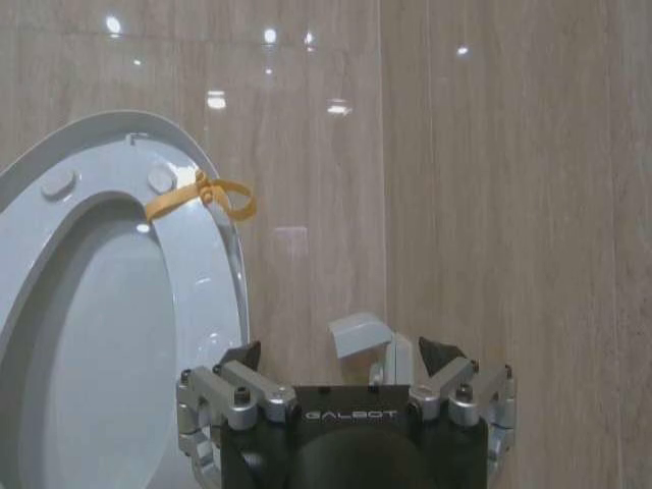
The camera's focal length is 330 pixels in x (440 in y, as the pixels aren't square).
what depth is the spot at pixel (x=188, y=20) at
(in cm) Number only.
74.7
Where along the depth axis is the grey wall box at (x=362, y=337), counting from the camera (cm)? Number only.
61.2
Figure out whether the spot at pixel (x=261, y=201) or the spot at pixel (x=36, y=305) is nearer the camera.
spot at pixel (x=36, y=305)
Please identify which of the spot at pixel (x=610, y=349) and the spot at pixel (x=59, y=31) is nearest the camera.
spot at pixel (x=610, y=349)
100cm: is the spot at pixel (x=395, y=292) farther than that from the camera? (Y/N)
N
